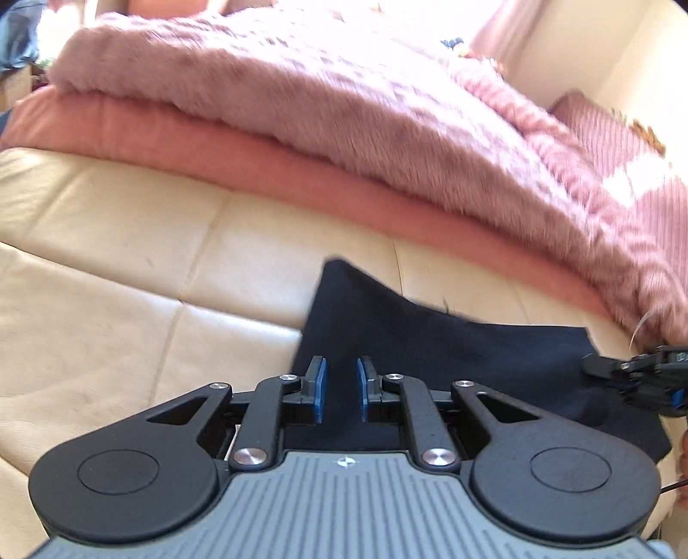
Could you estimate how far the spot at <130, 341> is from the camera? In cm, please.
19.2 cm
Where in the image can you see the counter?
no counter in this image
Where in the image do you see the cream leather sofa, and how far from the camera (in cm)?
<129, 280>, 22.0 cm
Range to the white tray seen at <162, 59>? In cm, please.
can't see any white tray
